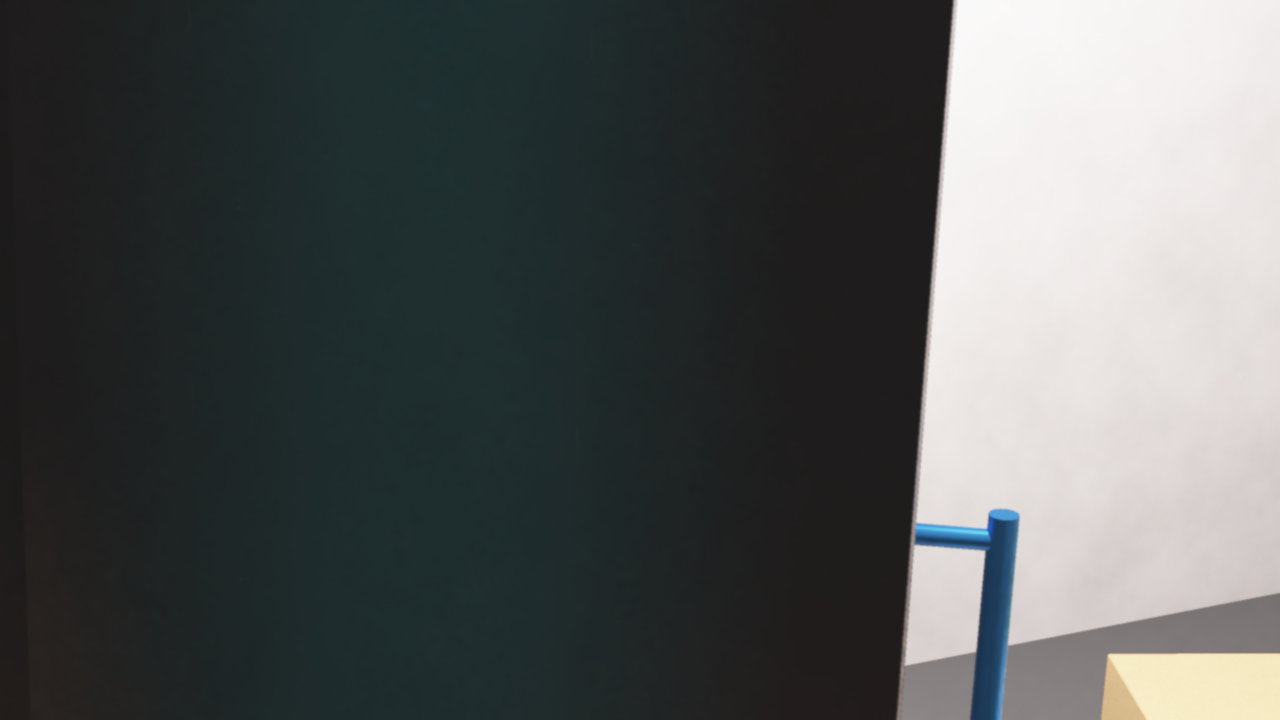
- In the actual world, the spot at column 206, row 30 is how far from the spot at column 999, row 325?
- approximately 39.8 inches
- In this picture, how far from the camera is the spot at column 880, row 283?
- approximately 26.7 inches
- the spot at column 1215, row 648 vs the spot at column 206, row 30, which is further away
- the spot at column 1215, row 648
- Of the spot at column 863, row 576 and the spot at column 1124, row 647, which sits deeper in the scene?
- the spot at column 1124, row 647
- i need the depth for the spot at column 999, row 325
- approximately 64.8 inches
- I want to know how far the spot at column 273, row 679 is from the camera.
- approximately 29.3 inches
